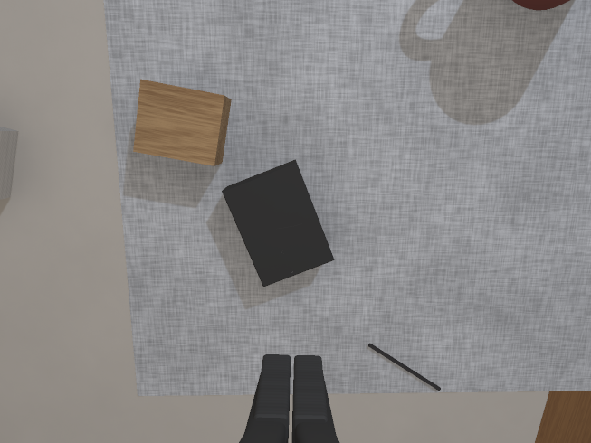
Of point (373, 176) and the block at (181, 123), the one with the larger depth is point (373, 176).
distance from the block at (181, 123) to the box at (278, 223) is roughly 9.3 centimeters
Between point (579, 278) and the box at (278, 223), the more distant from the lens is point (579, 278).
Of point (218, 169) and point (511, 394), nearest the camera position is point (218, 169).
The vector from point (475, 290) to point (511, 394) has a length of 10.5 centimeters.
